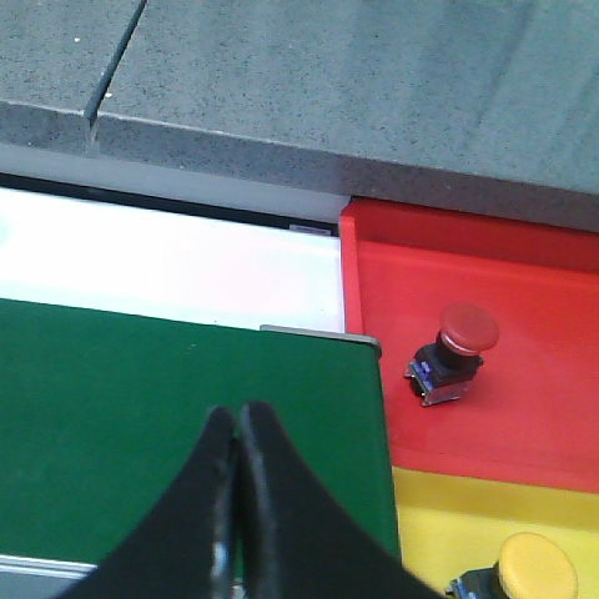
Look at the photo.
Along the approach direction, how far must the gripper still advance to reach the yellow tray near column 454, row 518? 21.7 centimeters.
to reach the yellow tray near column 454, row 518 do the jaws go right? Yes.
How far from the tips of my gripper is the yellow button near column 534, row 570? 25.6 centimeters.
For alignment with the red tray near column 545, row 417, would you move the gripper left or right? Right.
